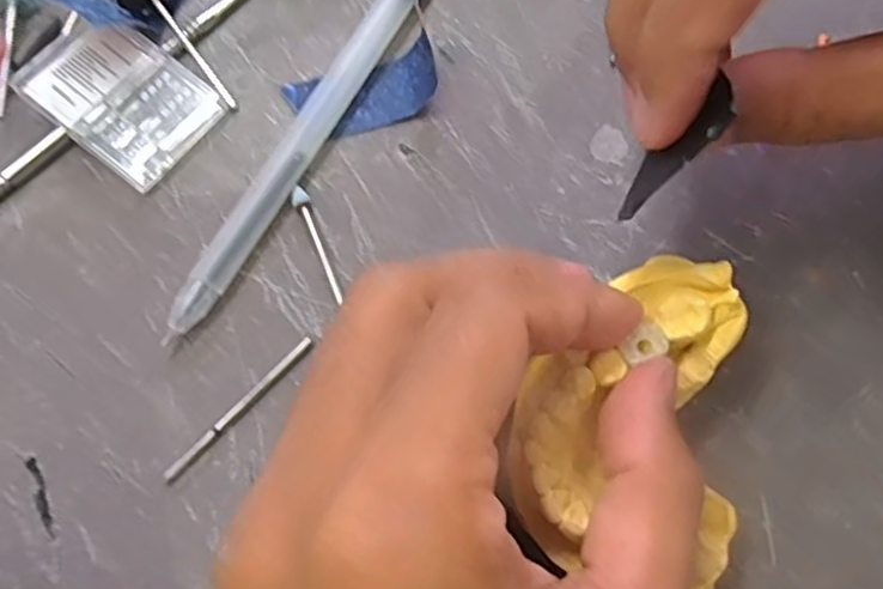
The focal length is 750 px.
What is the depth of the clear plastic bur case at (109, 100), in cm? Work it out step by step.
Edge pixels: (58, 40), (180, 162)
Real span ≈ 4.7 cm
Apparent span = √((180 - 58)² + (162 - 40)²) = 173 px
Depth = focal length × real span / apparent span = 750 × 4.7 / 173 = 20.4 cm
